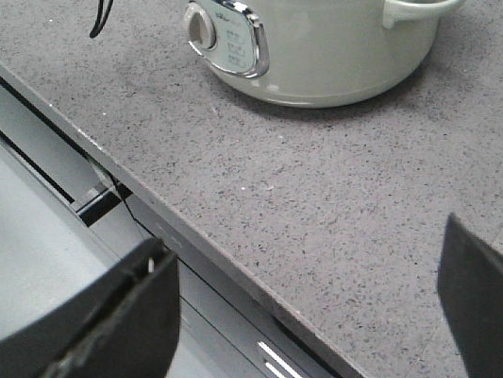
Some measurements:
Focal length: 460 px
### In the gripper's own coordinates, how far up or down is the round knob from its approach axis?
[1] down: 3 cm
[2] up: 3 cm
[2] up: 3 cm

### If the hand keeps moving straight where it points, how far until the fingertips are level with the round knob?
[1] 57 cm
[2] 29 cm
[2] 29 cm

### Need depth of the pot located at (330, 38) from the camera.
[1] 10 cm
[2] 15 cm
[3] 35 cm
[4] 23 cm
[3] 35 cm

